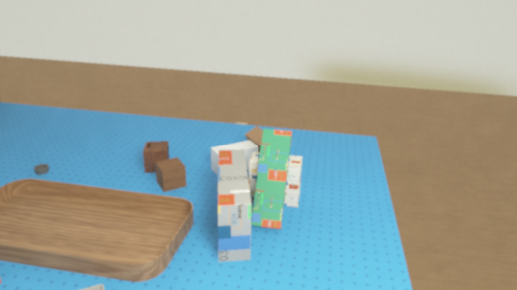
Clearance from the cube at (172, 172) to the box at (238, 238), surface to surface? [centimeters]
Roughly 8.7 centimeters

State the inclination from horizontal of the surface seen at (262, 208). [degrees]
Roughly 50 degrees

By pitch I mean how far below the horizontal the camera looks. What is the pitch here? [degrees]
Roughly 25 degrees

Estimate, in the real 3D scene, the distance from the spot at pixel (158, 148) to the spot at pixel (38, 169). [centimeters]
Roughly 27.5 centimeters

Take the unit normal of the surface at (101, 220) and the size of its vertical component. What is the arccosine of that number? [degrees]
Roughly 0 degrees

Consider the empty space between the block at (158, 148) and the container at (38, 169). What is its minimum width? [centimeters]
Roughly 22.0 centimeters

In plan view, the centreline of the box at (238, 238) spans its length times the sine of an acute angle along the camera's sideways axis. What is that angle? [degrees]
Roughly 6 degrees

